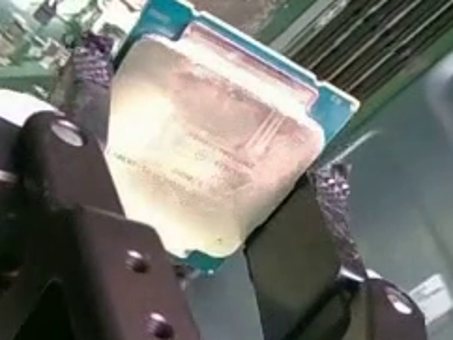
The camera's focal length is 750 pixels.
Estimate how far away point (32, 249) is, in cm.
9.6
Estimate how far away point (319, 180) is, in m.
0.15
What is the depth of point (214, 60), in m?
0.14
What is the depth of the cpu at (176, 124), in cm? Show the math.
Physical size: about 4.2 cm
Edges: (111, 85), (289, 192)
Apparent size = sqrt((289 - 111)^2 + (192 - 85)^2) = 208 px
Depth = focal length * physical size / apparent size = 750 * 4.2 / 208 = 15.1 cm
